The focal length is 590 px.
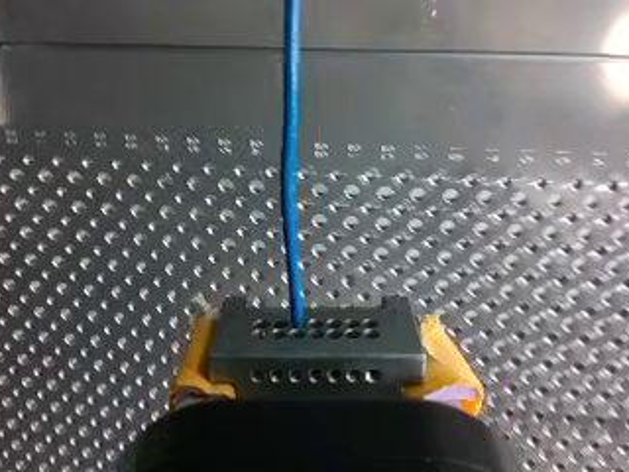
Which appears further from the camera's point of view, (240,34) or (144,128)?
(144,128)

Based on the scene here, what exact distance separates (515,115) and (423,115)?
0.051 meters

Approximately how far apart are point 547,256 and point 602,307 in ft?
0.160

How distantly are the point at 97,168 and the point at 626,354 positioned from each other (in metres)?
0.359

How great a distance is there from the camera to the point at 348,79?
34.5 cm

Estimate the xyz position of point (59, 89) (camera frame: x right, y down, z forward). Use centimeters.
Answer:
(-15.7, -9.0, 36.6)

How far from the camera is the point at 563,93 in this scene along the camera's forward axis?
1.095 ft

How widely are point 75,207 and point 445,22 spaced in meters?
0.258

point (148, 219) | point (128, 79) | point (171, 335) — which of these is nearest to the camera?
point (128, 79)

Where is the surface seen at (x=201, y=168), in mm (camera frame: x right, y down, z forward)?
(-71, -43, 372)

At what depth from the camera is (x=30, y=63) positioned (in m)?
0.363

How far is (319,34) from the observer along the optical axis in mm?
338

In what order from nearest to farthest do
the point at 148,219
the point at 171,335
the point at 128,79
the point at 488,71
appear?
1. the point at 488,71
2. the point at 128,79
3. the point at 148,219
4. the point at 171,335

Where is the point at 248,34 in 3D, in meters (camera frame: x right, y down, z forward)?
(-0.038, -0.115, 0.343)

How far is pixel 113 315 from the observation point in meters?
0.415

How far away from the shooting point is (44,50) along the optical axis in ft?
1.181

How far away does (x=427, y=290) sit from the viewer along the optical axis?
1.252 feet

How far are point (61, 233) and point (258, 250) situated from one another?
134 mm

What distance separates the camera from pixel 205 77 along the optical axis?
0.353 m

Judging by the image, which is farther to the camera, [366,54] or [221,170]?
[221,170]

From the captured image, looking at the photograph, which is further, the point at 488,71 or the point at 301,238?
the point at 301,238

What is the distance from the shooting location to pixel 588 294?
0.369 m

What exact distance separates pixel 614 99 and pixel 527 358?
168mm
